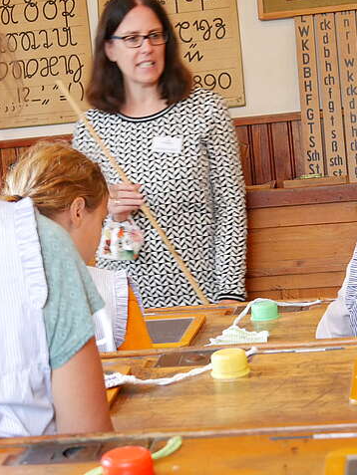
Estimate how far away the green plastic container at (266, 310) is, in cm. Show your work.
Edges: (250, 310), (278, 310)
Real span: about 6.6 cm
Apparent span = 278 - 250 = 28 px
Focal length: about 890 px
Distance from the camera = focal length * real span / apparent span = 890 * 6.6 / 28 = 209.8 cm
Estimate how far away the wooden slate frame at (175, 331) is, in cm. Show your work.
Edges: (145, 322), (205, 321)
Real span: about 13.4 cm
Apparent span = sqrt((205 - 145)^2 + (322 - 321)^2) = 60 px
Distance from the camera = focal length * real span / apparent span = 890 * 13.4 / 60 = 198.8 cm
